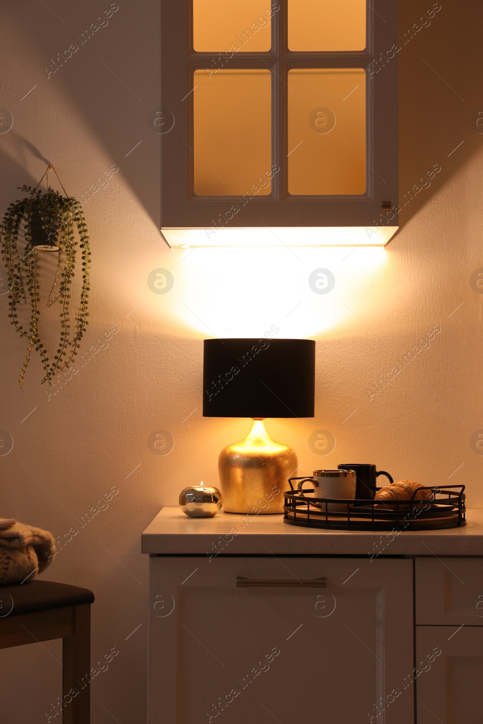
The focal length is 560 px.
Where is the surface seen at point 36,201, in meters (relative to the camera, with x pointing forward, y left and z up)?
(1.75, 0.64, 0.51)

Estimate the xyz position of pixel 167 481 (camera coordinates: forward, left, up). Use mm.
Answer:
(1809, 239, -387)

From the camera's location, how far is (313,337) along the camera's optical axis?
1.83m

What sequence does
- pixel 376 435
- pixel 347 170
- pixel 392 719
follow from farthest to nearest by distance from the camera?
pixel 376 435 → pixel 347 170 → pixel 392 719

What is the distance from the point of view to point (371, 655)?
4.17 ft

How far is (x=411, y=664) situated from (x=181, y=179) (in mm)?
1332

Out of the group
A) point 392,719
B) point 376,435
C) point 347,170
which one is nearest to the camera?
point 392,719

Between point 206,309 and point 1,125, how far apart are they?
934 millimetres

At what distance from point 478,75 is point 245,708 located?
2.00m

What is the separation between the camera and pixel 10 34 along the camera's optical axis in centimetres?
188

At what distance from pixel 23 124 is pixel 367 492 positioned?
5.30ft

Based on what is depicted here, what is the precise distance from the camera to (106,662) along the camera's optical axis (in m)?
1.75

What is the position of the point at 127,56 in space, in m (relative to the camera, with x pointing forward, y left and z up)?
(1.88, 0.38, 1.03)

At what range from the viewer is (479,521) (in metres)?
1.50

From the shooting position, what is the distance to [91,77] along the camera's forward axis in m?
1.87

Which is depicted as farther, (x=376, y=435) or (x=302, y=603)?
(x=376, y=435)

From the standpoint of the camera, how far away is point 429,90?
1853mm

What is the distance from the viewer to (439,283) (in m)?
1.83

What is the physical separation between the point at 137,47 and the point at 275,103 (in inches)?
26.0

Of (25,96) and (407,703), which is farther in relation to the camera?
(25,96)

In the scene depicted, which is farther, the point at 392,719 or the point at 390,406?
the point at 390,406

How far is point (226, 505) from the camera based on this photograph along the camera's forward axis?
5.30ft

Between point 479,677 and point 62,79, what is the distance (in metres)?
2.11
